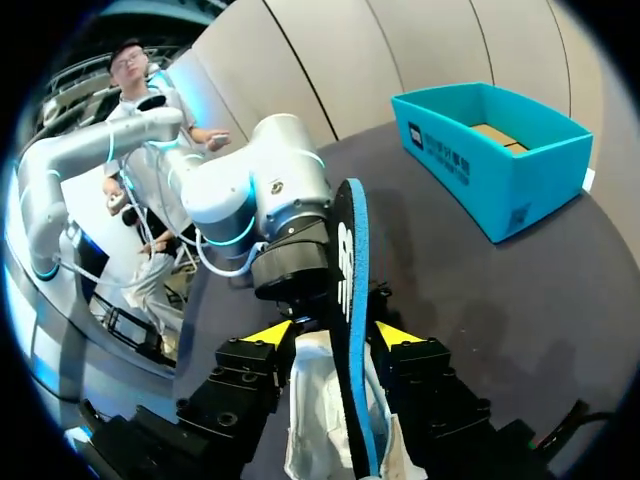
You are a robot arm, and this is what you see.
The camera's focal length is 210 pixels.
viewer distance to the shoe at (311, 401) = 152mm
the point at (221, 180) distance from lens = 236mm
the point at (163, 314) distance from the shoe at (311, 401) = 1801mm
